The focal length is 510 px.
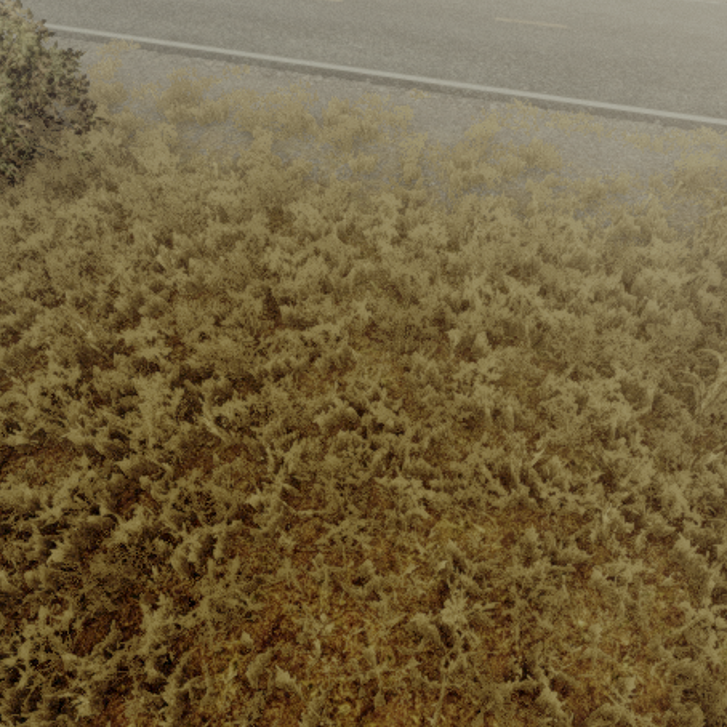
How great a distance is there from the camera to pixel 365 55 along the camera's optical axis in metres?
10.7

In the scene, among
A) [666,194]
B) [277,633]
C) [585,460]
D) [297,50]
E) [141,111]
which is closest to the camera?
[277,633]

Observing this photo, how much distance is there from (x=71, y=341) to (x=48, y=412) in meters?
0.80

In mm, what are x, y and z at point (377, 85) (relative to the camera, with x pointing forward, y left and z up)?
(10193, -296, 5849)

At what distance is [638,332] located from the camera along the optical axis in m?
6.23

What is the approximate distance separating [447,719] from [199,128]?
9580 mm

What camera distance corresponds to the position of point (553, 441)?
5207 mm

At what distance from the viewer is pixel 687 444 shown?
17.5 ft

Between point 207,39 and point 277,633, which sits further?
point 207,39

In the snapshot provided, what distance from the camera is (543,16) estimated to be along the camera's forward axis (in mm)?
11673

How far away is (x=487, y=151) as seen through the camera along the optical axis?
8576 millimetres

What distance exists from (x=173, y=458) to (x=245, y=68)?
355 inches

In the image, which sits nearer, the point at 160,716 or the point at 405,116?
the point at 160,716

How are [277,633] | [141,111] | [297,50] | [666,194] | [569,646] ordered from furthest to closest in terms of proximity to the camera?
[297,50]
[141,111]
[666,194]
[277,633]
[569,646]

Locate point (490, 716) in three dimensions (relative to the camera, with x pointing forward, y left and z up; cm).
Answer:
(417, -100, -268)

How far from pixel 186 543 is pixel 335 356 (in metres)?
2.36

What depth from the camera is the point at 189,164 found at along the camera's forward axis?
865cm

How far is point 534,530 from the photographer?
464 cm

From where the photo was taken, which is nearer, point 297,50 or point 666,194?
point 666,194

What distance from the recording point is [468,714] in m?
4.19

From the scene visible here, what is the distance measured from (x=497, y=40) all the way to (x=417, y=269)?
782cm

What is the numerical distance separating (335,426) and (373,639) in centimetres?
210

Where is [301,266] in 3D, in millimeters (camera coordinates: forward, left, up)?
(6934, 810, 1342)
